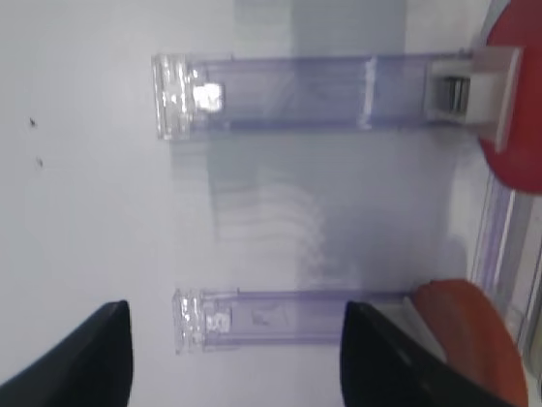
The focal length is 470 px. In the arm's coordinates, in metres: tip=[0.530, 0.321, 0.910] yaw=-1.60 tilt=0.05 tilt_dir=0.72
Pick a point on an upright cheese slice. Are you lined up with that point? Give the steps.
Upright cheese slice: pixel (469, 334)
Spot straight below the gripper: (242, 183)
Offset right in the image ≈ 0.091 m
Offset up in the image ≈ -0.043 m
Image right, in the arm's axes = (cos(yaw), sin(yaw)) = (cos(-1.60), sin(-1.60)) = (-0.029, -1.000)
Image up, in the arm's axes = (-sin(yaw), cos(yaw)) = (1.000, -0.029)
Move = offset right × image right + offset up × image up = 0.091 × (-0.029, -1.000) + (-0.043) × (1.000, -0.029) = (-0.046, -0.090) m
New position = tip + move = (0.530, 0.321) + (-0.046, -0.090) = (0.484, 0.231) m
Distance to move = √((-0.046)² + (-0.090)²) = 0.101 m
Lined up (within 0.02 m)? 0.101 ≥ 0.02, so no
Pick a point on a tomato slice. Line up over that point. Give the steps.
Tomato slice: pixel (515, 145)
Spot straight below the gripper: (242, 183)
Offset right in the image ≈ 0.106 m
Offset up in the image ≈ 0.028 m
Image right, in the arm's axes = (cos(yaw), sin(yaw)) = (cos(-1.60), sin(-1.60)) = (-0.029, -1.000)
Image up, in the arm's axes = (-sin(yaw), cos(yaw)) = (1.000, -0.029)
Move = offset right × image right + offset up × image up = 0.106 × (-0.029, -1.000) + 0.028 × (1.000, -0.029) = (0.025, -0.107) m
New position = tip + move = (0.530, 0.321) + (0.025, -0.107) = (0.555, 0.214) m
Distance to move = √(0.025² + (-0.107)²) = 0.110 m
Lined up before the move (within 0.02 m)? 0.110 ≥ 0.02, so no
